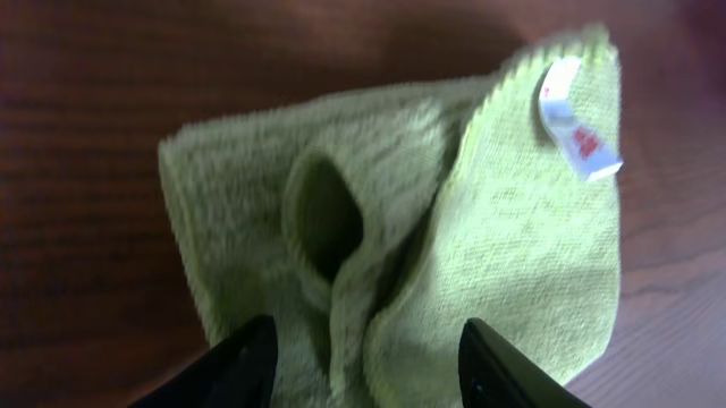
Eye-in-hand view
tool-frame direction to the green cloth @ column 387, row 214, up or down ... up
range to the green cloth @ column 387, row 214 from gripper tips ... 3 centimeters
